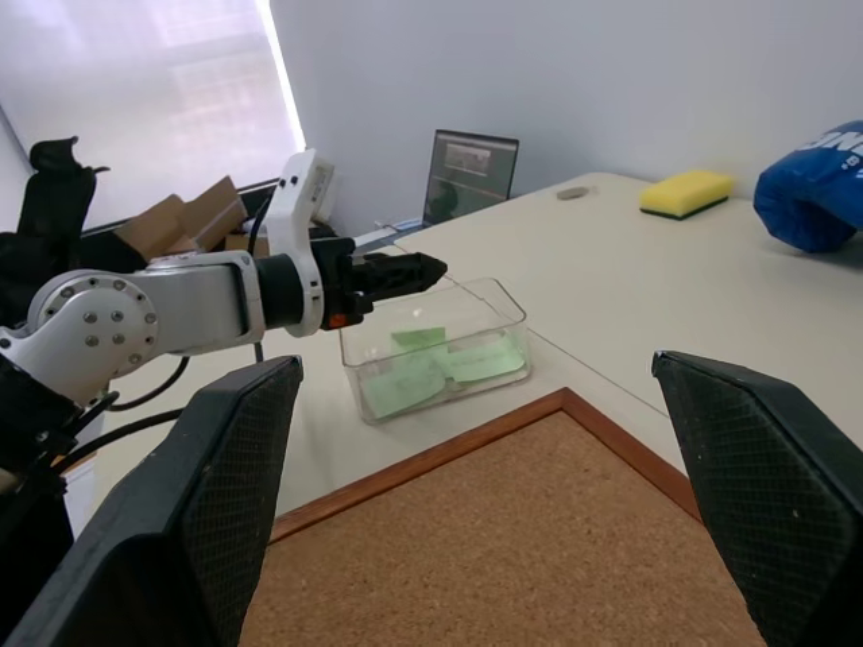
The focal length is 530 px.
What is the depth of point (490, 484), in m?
0.325
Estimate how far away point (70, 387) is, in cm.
26.0
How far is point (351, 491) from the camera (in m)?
0.340
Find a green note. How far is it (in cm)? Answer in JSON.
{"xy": [499, 357], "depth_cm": 45.1}
